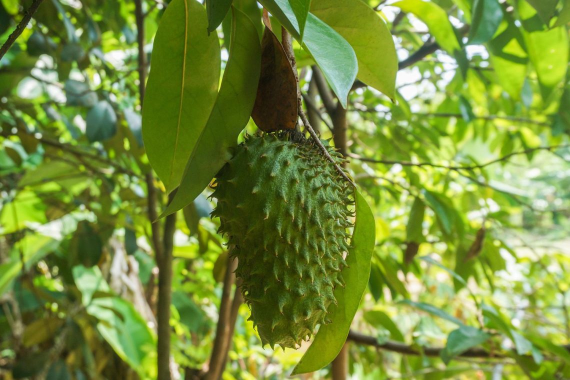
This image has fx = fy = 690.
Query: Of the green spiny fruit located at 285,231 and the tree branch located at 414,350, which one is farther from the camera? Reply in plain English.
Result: The tree branch lies farther out.
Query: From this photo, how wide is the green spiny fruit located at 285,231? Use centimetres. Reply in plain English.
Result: Looks like 10.2cm.
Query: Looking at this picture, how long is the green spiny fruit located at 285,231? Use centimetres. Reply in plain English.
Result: Approximately 16.5cm.
